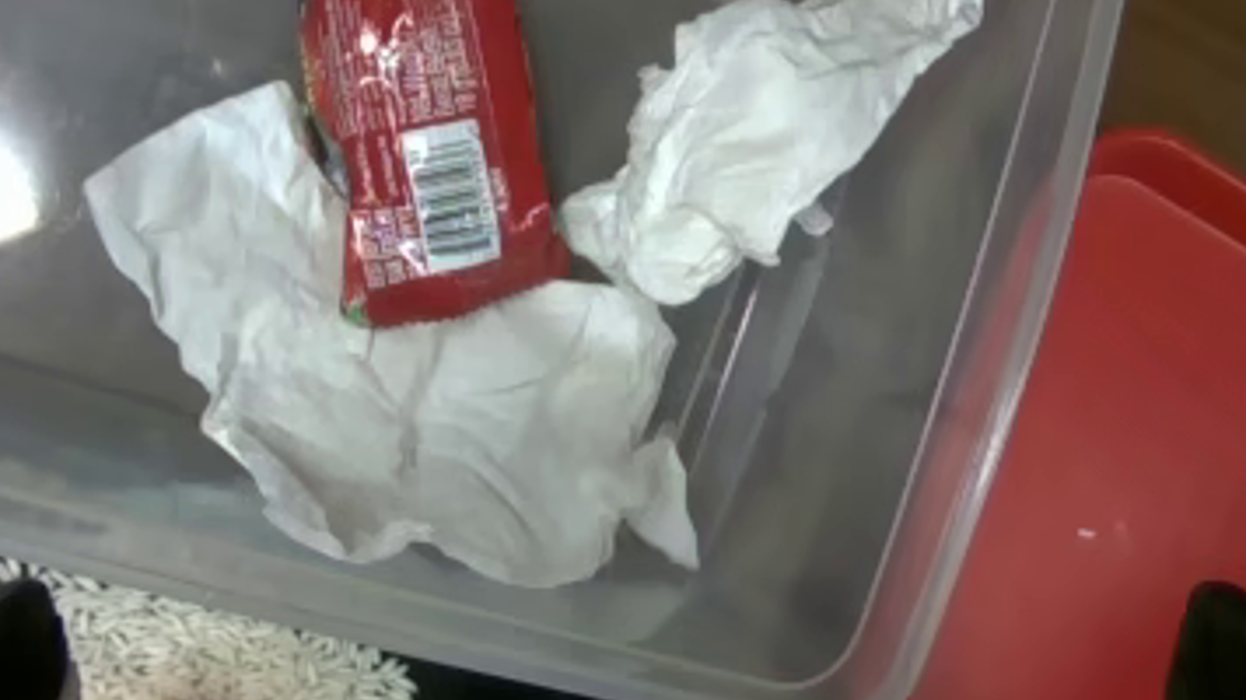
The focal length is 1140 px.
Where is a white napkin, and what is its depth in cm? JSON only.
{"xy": [442, 432], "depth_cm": 26.0}
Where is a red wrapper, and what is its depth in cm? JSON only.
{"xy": [411, 47], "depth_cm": 24.9}
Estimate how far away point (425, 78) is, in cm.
24.9
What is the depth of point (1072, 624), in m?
0.358
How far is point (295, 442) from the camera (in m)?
0.239
